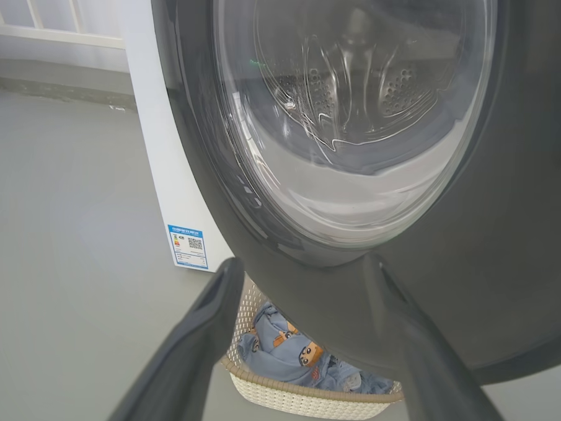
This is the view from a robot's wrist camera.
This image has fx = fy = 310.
Q: am i right that the surface at x=134, y=13 is further from camera than the surface at x=43, y=295
A: No B: Yes
A: A
Q: Which of the two, the surface at x=269, y=353 or the surface at x=37, y=319, is further from the camera?
A: the surface at x=269, y=353 B: the surface at x=37, y=319
A: B
Q: Length of the straight line joining the surface at x=269, y=353 and the surface at x=106, y=87?
A: 13.3 centimeters B: 27.7 centimeters C: 57.5 centimeters D: 119.5 centimeters
A: D
Q: So how far away from us is the surface at x=66, y=357 in this picture?
A: 27.4 centimeters B: 51.3 centimeters C: 96.3 centimeters
A: B
Q: The surface at x=106, y=87 is how far from the camera?
A: 217.0 centimeters B: 386.7 centimeters C: 121.7 centimeters
A: C
Q: what is distance between the surface at x=43, y=295 and the surface at x=37, y=319
A: 5.0 centimeters B: 10.4 centimeters
A: A
Q: Checking: how far is the surface at x=297, y=369 from my camera right now?
A: 45.8 centimeters B: 65.1 centimeters
A: A
